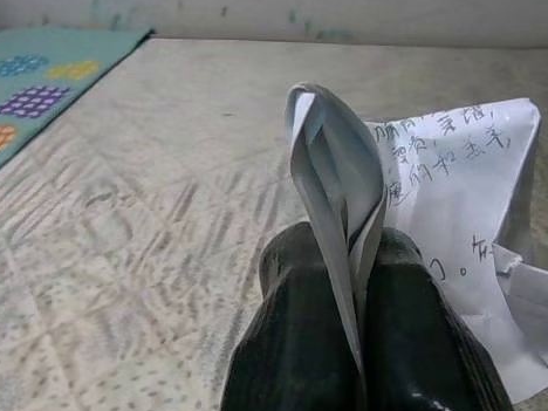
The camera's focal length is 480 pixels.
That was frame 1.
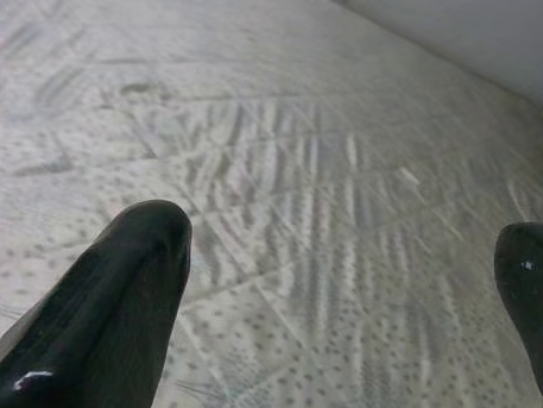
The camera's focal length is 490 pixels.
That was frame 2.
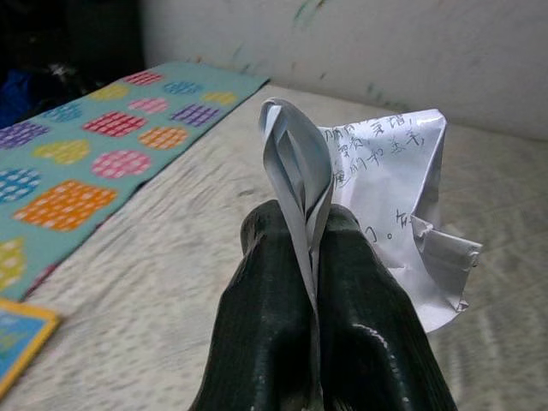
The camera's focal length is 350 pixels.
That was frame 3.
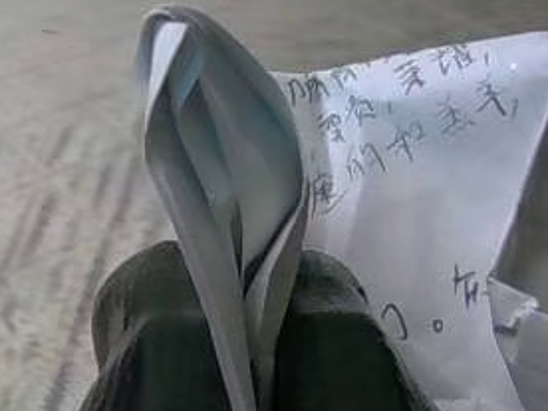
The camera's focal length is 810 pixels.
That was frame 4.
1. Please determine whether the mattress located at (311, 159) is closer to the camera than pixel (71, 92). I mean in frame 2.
nope
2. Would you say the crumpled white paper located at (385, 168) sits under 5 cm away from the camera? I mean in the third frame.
nope
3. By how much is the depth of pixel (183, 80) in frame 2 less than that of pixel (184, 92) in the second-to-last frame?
42.5 cm
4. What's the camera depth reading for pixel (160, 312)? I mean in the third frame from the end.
approx. 8.6 cm
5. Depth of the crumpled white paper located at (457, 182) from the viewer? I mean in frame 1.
approx. 11.2 cm
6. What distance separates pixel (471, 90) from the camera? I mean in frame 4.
approx. 11.3 cm
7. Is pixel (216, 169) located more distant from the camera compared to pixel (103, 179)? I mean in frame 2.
yep
